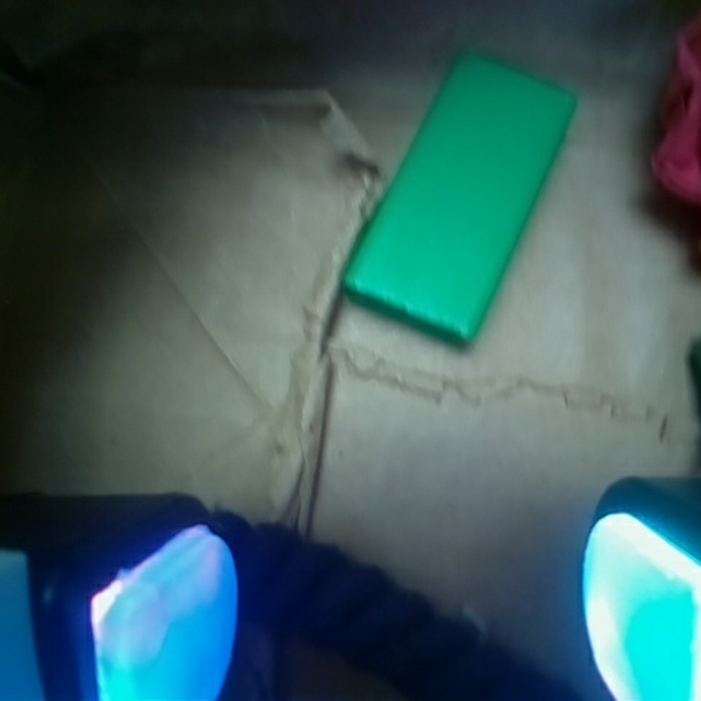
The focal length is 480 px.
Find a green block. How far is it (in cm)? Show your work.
Location: (437, 244)
Edge pixels: (400, 167), (524, 223)
Size in pixels = sqrt((524 - 400)^2 + (223 - 167)^2) = 136 px
Actual size: about 2.8 cm
Depth = focal length * actual size / size in pixels = 480 * 2.8 / 136 = 9.9 cm
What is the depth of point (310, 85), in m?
0.113
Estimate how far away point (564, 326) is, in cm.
10.9
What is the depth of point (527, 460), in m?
0.106
